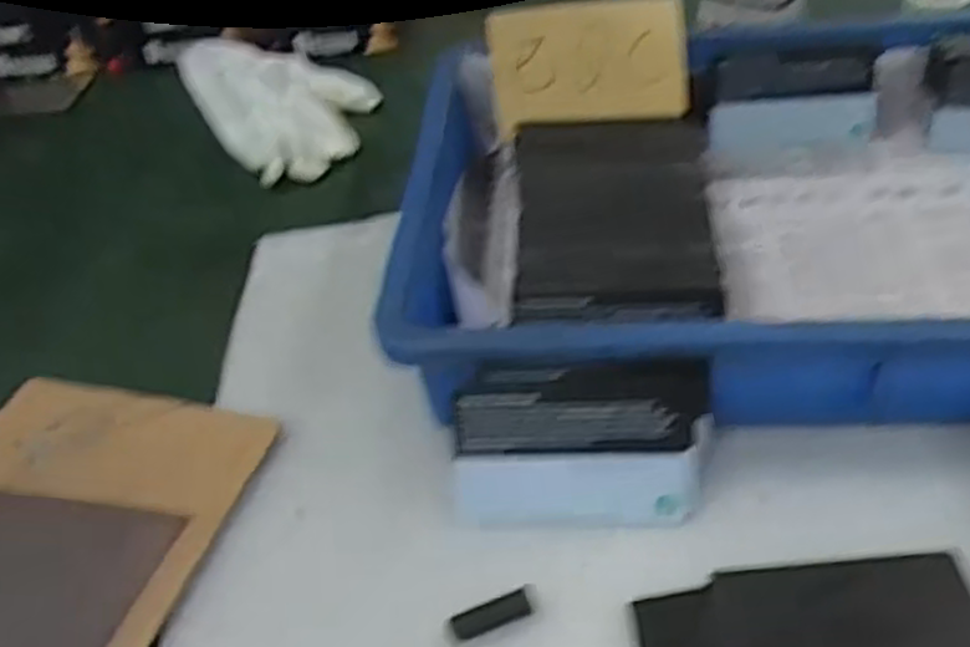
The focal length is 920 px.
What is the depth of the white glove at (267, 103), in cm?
60.2
